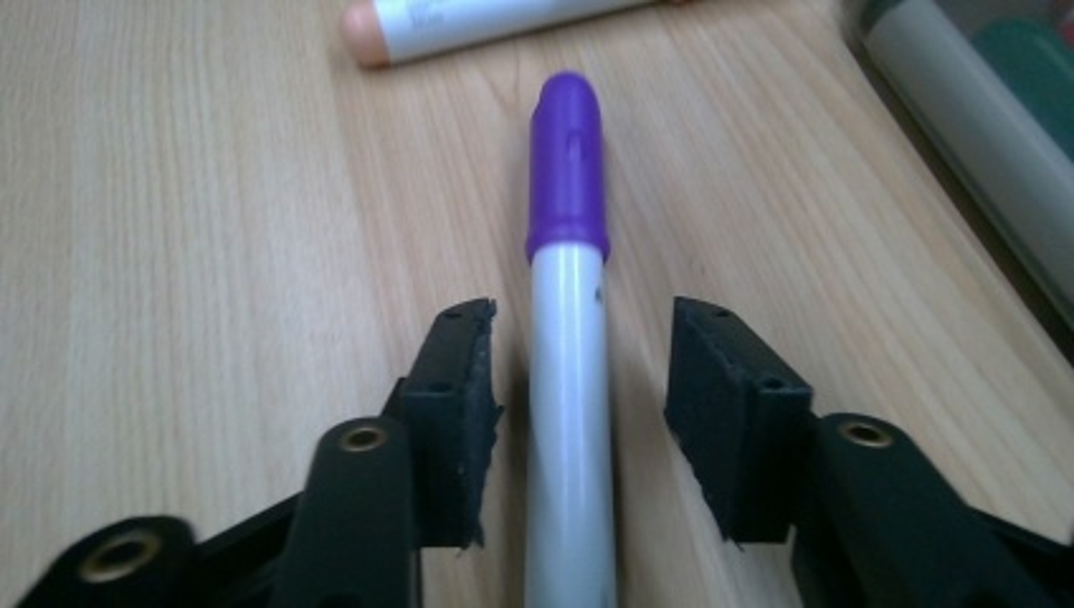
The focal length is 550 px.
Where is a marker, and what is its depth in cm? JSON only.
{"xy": [568, 535], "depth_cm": 9.2}
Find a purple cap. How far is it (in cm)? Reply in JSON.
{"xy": [566, 127], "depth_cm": 11.8}
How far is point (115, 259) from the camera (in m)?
0.118
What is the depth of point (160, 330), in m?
0.113
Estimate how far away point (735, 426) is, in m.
0.069
